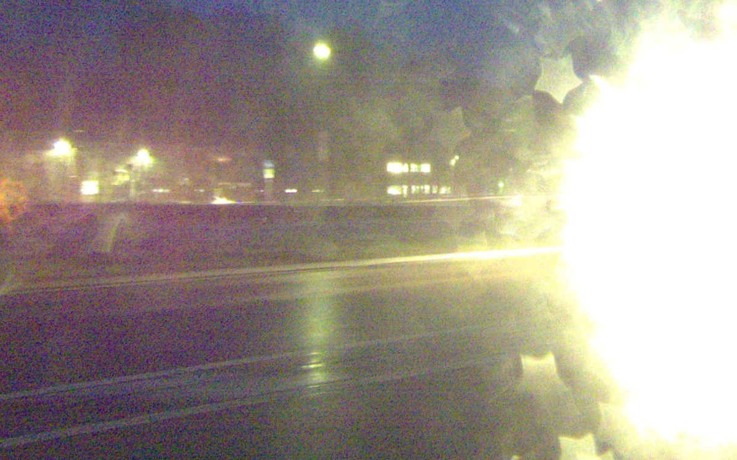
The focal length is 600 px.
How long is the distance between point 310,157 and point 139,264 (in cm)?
4025

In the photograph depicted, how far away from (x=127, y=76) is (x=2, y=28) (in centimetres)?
750

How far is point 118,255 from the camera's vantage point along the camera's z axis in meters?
10.7

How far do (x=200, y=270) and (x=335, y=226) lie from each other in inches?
165

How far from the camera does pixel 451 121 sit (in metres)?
58.5

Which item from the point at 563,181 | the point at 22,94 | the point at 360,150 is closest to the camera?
the point at 22,94

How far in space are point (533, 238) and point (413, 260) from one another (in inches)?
185

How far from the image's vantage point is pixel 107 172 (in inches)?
1603

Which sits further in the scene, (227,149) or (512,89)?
(512,89)

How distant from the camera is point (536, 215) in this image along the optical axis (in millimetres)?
20172

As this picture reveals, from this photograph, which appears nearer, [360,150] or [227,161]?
[227,161]

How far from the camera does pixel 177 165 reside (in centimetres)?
4221

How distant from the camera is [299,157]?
4993 cm

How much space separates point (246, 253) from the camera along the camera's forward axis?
11.8 m

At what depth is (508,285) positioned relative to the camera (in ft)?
31.0

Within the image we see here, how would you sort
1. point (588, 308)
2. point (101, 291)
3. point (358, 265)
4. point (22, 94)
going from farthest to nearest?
point (22, 94)
point (358, 265)
point (101, 291)
point (588, 308)

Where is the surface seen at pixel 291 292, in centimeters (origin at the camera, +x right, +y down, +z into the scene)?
(-109, 86, 881)

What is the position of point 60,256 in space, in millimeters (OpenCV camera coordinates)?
(-5123, 408, 10362)

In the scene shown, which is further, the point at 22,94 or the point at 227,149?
the point at 227,149

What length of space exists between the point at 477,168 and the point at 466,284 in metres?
59.6

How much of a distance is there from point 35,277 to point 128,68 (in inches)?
1405

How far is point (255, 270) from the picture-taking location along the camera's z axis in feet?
36.3

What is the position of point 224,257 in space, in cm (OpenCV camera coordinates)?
(-261, 48, 1116)
